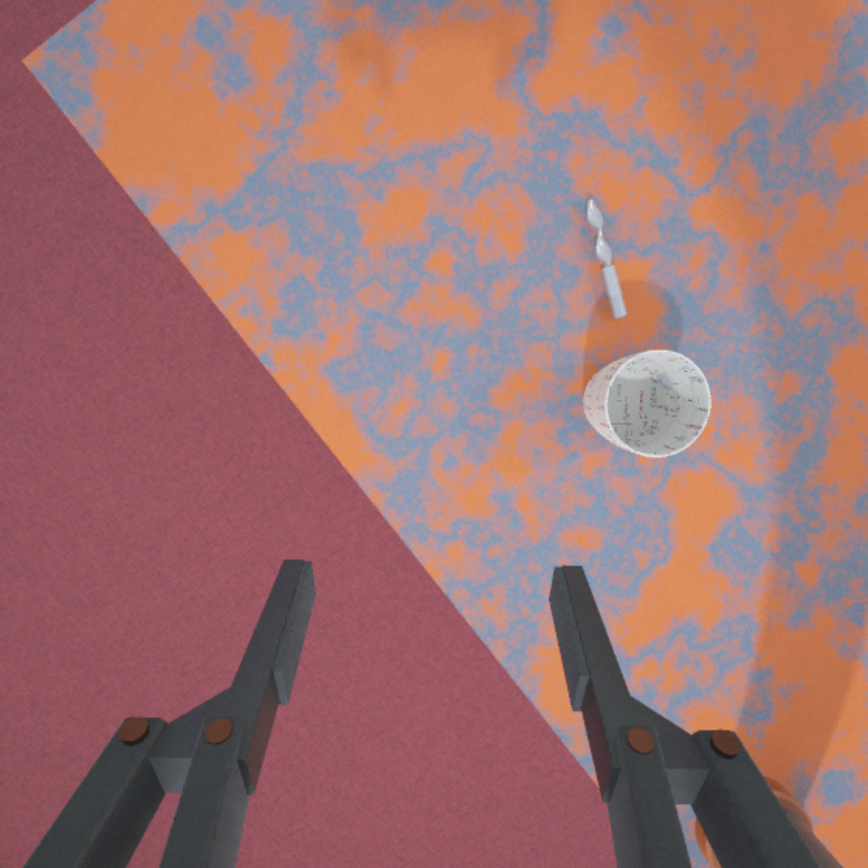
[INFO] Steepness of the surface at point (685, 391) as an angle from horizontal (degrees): 86
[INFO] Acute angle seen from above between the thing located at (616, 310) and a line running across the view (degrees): 74
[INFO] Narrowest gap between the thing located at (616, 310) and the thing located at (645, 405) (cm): 3.2
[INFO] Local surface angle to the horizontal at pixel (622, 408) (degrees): 0
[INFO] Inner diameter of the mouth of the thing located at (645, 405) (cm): 6.8
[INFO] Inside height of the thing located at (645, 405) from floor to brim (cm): 6.4
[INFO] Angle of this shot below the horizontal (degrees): 85
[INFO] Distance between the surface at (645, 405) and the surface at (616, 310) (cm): 7.6
